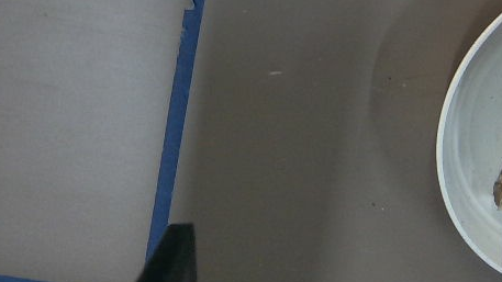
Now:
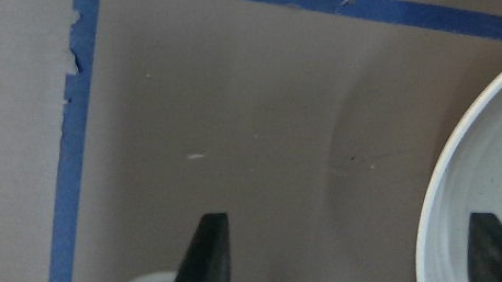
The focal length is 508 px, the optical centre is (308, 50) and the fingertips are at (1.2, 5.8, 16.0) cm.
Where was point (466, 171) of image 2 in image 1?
[472, 89]
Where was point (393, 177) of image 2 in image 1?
[419, 93]
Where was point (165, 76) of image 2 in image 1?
[255, 12]
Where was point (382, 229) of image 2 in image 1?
[410, 133]
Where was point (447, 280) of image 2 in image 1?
[456, 169]
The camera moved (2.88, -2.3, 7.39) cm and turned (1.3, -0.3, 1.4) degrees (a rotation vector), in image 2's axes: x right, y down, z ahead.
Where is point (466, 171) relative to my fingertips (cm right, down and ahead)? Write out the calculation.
Match in image 1: (472, 89)
Lens distortion: small
Corrected for the turn = (472, 89) rotated by (-1.3, 0.3, -1.4) degrees = (476, 97)
Disparity in y = 97 - 171 = -74 px
Pixels from centre = 97 - 50 = 47 px
Depth = (focal length * move down - pixels from centre * move ahead) / disparity = (508 * (-2.3) - 47 * 7.39) / (-74) = (-1168.4 - 347.33) / (-74) = -1515.73 / (-74) = 20.5 cm
Right of the camera = (x - centre x) * depth / focal length = (466 - 308) * 20.5 / 508 = 6.4 cm
Down from the camera = (y - centre y) * depth / focal length = (171 - 50) * 20.5 / 508 = 4.9 cm
From the fingertips = (right, down, depth) - fingertips = (6.4, 4.9, 20.5) - (1.2, 5.8, 16.0) = (5.2, -0.9, 4.5) cm
If I closed now, would that point be between the fingertips? no
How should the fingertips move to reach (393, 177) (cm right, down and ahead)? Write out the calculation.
Match in image 1: (419, 93)
Lens distortion: small
Corrected for the turn = (419, 93) rotated by (-1.3, 0.3, -1.4) degrees = (423, 102)
Disparity in y = 102 - 177 = -75 px
Pixels from centre = 102 - 50 = 52 px
Depth = (focal length * move down - pixels from centre * move ahead) / disparity = (508 * (-2.3) - 52 * 7.39) / (-75) = (-1168.4 - 384.28) / (-75) = -1552.68 / (-75) = 20.7 cm
Right of the camera = (x - centre x) * depth / focal length = (393 - 308) * 20.7 / 508 = 3.5 cm
Down from the camera = (y - centre y) * depth / focal length = (177 - 50) * 20.7 / 508 = 5.2 cm
From the fingertips = (right, down, depth) - fingertips = (3.5, 5.2, 20.7) - (1.2, 5.8, 16.0) = (2.3, -0.6, 4.7) cm
If I closed now, would that point be between the fingertips? no
